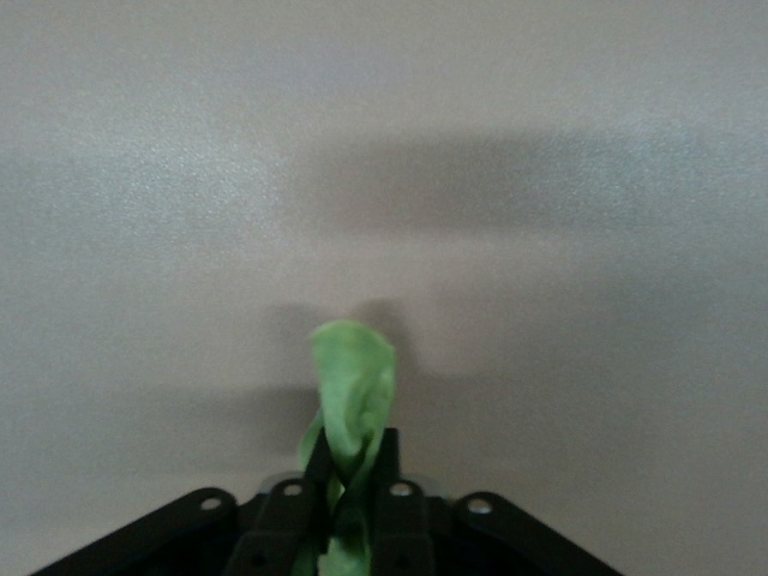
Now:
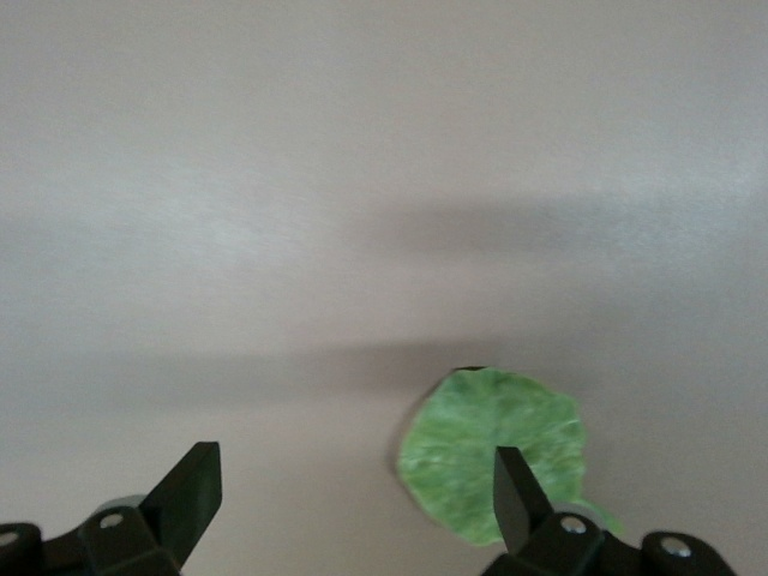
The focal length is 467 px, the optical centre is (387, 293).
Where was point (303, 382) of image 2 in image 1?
[139, 398]
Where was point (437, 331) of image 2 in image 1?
[349, 316]
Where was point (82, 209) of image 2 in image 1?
out of view
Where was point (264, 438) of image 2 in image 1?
[89, 483]
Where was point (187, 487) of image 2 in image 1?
on the gripper
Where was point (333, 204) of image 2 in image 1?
[155, 101]
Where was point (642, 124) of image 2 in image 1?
out of view
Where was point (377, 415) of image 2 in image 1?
[262, 447]
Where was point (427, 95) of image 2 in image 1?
out of view
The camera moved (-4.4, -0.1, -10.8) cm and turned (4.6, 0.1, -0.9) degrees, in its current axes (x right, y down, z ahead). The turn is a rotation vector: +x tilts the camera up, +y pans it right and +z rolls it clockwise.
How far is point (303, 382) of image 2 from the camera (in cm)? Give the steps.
In image 1: (139, 398)
Lens distortion: small
Without the rotation = (139, 398) rotated by (-4.6, -0.1, 0.9) degrees = (131, 434)
Disparity in x = 131 - 303 = -172 px
Pixels from centre = 131 - 387 = -256 px
Depth = (focal length * move right - pixels from centre * move ahead) / disparity = (467 * (-4.4) - (-256) * (-10.8)) / (-172) = (-2054.8 - 2764.8) / (-172) = -4819.6 / (-172) = 28.0 cm
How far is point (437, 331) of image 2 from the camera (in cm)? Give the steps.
In image 1: (349, 316)
Lens distortion: small
Without the rotation = (349, 316) rotated by (-4.6, -0.1, 0.9) degrees = (347, 353)
Disparity in x = 347 - 437 = -90 px
Pixels from centre = 347 - 387 = -40 px
Depth = (focal length * move right - pixels from centre * move ahead) / disparity = (467 * (-4.4) - (-40) * (-10.8)) / (-90) = (-2054.8 - 432) / (-90) = -2486.8 / (-90) = 27.6 cm
